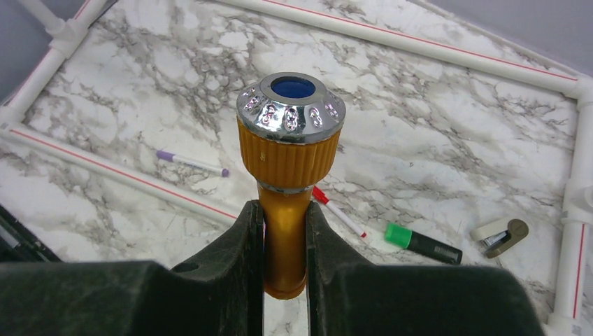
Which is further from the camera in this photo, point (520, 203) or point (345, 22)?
point (345, 22)

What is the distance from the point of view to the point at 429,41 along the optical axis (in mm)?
520

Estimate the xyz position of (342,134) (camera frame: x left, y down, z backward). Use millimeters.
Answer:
(-72, -57, -486)

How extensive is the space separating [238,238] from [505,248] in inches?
16.80

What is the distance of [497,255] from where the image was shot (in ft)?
1.297

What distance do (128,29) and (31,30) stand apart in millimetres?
171

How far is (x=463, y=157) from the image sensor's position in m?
0.463

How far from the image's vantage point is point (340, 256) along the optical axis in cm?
8.2

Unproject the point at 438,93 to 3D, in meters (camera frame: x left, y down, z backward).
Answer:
(-0.233, -0.126, -0.500)

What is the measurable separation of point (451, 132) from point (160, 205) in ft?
1.539

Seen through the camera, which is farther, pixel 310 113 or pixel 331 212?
pixel 331 212

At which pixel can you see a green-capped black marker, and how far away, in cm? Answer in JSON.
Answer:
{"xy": [419, 242], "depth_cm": 41.3}

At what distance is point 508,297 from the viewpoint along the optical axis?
0.105ft

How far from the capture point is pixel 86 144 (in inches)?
20.02

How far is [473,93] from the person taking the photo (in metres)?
0.496

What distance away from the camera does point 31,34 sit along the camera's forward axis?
562 mm

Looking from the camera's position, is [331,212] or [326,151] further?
[331,212]
